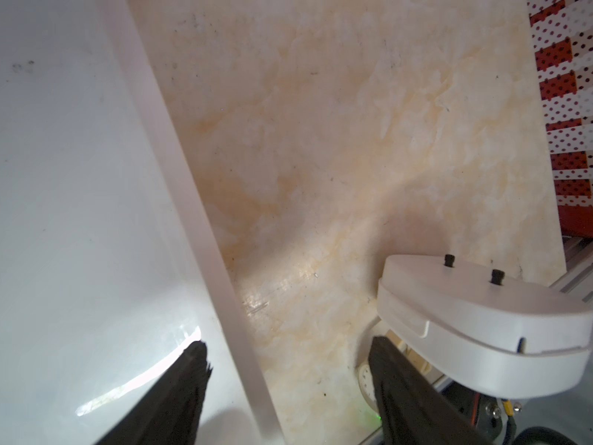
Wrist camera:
Of the pair the spot at pixel 68,306 and the spot at pixel 570,34, the one farther out is the spot at pixel 570,34.
The spot at pixel 433,15 and the spot at pixel 451,123 sit about 79 mm from each other.
The camera is separated from the spot at pixel 433,15 by 199 mm.
Comparing how far the spot at pixel 451,123 and the spot at pixel 153,329 are from the camera, the nearer is the spot at pixel 153,329.
Of the spot at pixel 373,156 and the spot at pixel 460,155, the camera is closer to the spot at pixel 373,156.
